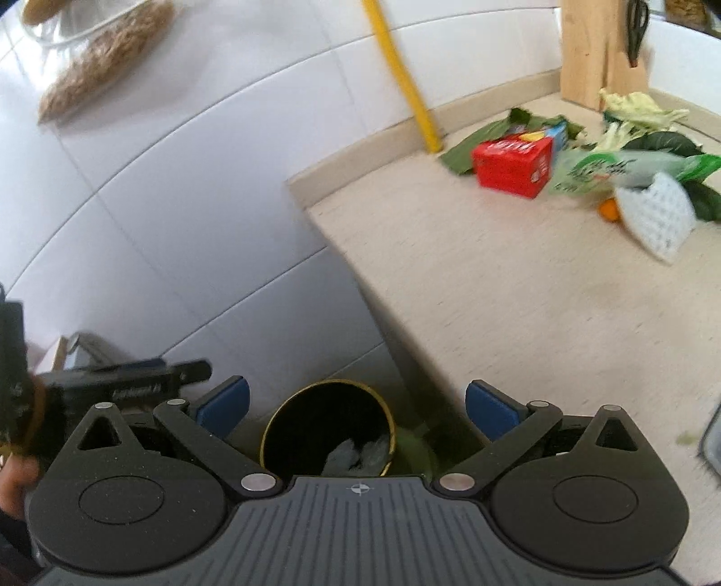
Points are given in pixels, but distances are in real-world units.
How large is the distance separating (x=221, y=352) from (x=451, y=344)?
398 millimetres

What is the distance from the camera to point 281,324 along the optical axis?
514 mm

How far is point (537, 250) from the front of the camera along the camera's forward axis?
23.4 cm

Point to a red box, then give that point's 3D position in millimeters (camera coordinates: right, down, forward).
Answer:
[513,167], at (141, -126, 265)

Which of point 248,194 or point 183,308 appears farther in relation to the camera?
point 183,308

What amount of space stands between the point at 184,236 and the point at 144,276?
0.260 ft

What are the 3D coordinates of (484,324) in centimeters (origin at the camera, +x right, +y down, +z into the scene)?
(8.2, 1.2, 21.1)

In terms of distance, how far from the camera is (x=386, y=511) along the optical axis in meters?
0.049

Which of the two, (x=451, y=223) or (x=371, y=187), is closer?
(x=451, y=223)

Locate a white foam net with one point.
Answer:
(658, 216)

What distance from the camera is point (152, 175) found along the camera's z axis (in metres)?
0.315

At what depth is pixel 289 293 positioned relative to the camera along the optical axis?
48.9 cm

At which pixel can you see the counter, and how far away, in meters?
(473, 279), 0.239 meters

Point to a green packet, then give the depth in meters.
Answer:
[622,169], 0.168 meters

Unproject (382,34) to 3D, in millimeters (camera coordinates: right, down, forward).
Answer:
(29, -328, 309)

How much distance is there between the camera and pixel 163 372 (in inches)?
8.10

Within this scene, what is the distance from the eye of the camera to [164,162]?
1.028ft

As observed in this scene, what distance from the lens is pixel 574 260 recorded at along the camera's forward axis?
0.214 metres

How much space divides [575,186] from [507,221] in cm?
7.3

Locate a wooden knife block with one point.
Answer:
[586,54]

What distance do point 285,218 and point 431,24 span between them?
34.2cm

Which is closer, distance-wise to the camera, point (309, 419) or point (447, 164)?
point (447, 164)
